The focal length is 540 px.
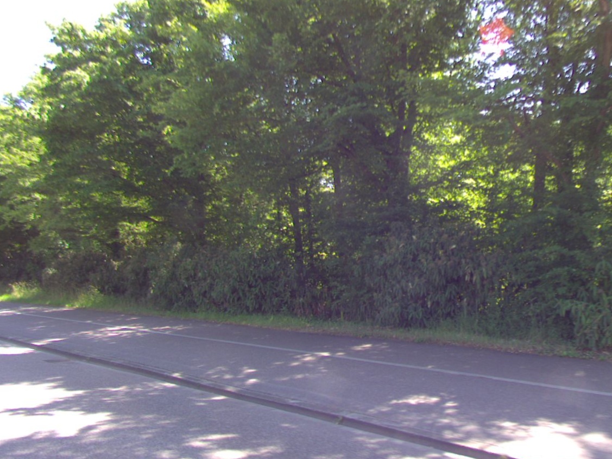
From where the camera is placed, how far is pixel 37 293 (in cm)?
3116

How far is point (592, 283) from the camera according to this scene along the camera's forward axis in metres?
9.14

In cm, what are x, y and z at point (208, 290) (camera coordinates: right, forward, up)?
(-343, 2014, -216)

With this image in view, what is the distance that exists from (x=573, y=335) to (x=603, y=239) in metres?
1.78

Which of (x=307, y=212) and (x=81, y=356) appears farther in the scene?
(x=307, y=212)

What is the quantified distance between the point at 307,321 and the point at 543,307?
7.12 m

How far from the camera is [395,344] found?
9.88 m

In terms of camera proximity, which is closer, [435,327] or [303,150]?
[435,327]

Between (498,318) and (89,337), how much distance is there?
9392mm

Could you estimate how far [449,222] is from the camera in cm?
1190

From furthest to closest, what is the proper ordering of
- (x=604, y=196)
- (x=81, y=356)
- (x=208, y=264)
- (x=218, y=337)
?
(x=208, y=264) > (x=218, y=337) > (x=81, y=356) > (x=604, y=196)

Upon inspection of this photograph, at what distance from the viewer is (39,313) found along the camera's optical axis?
21733mm

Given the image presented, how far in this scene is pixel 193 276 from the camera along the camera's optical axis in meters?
18.9

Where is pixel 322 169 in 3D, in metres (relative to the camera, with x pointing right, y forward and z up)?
(0.54, 16.44, 1.74)

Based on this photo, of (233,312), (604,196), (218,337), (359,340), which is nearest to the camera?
(604,196)

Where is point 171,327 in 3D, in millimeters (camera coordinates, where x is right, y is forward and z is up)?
(-3496, 14837, -2528)

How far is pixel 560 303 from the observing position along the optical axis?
8.80 m

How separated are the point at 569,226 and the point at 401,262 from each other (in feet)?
11.6

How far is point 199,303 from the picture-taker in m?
18.4

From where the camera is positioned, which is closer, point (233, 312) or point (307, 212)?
point (233, 312)

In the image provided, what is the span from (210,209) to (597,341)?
19901 mm

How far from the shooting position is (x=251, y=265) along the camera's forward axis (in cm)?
1629

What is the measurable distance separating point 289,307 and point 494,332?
816 cm
